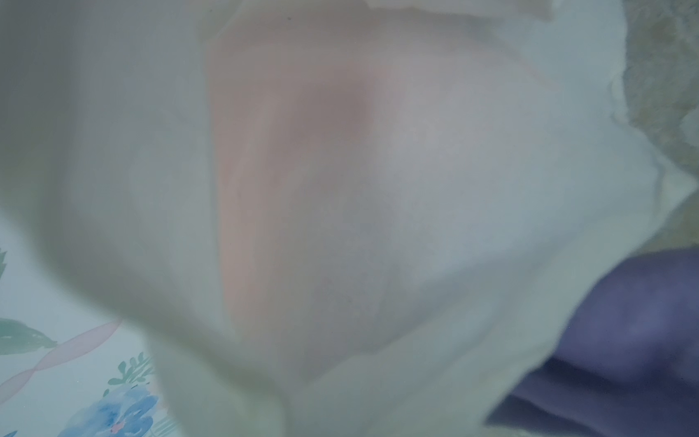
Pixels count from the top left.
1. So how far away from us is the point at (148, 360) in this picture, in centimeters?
45.1
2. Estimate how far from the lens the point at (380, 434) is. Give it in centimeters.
15.0
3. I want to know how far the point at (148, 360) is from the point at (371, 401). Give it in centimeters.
47.7
